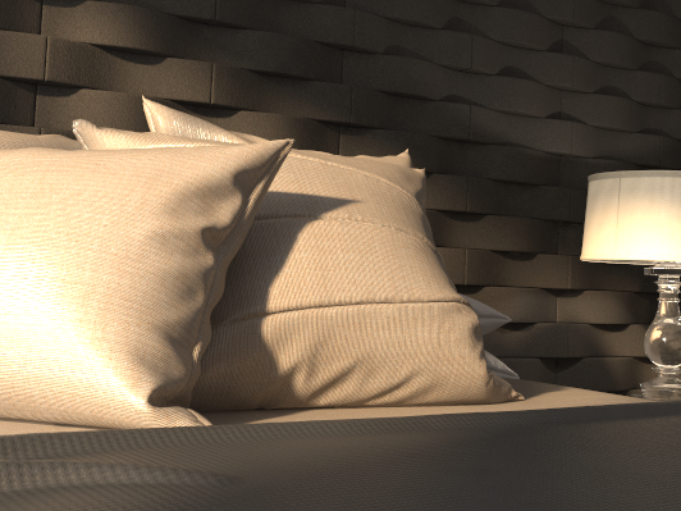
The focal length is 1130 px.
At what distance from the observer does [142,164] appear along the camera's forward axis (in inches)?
57.3

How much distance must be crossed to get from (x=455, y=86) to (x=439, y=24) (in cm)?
18

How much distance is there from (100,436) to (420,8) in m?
2.12

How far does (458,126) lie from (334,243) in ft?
4.97

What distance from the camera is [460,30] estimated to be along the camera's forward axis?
3116 millimetres

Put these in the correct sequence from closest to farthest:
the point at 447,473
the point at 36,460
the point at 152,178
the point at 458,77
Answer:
the point at 36,460 < the point at 447,473 < the point at 152,178 < the point at 458,77

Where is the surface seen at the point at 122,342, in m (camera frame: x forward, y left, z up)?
(1.29, 0.25, -0.10)

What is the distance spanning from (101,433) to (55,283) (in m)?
0.30

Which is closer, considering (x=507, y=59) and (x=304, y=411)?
(x=304, y=411)

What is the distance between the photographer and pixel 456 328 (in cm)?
166

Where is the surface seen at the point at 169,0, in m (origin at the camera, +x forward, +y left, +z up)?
(2.59, 0.40, 0.59)

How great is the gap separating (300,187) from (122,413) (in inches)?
20.8

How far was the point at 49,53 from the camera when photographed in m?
2.41

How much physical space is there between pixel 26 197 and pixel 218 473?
0.60 meters

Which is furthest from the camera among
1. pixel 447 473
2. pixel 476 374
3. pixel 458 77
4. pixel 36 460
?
pixel 458 77

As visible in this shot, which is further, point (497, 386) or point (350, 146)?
point (350, 146)

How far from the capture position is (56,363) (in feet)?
4.24

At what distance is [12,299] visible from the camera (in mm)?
1322

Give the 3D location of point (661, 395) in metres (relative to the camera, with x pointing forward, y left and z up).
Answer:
(2.92, -0.83, -0.36)

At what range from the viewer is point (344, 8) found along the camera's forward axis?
112 inches

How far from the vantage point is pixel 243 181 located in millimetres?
1503

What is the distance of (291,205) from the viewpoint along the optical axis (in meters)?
1.65

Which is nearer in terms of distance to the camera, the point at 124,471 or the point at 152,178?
the point at 124,471
